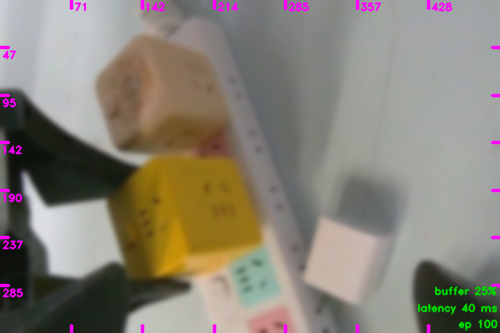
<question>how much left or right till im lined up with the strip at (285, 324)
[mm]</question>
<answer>10 mm to the right</answer>
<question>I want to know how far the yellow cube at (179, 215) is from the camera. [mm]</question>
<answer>253 mm</answer>
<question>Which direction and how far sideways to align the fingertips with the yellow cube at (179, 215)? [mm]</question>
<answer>47 mm to the left</answer>
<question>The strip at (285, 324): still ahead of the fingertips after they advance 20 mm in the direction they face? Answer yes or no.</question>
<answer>Yes</answer>
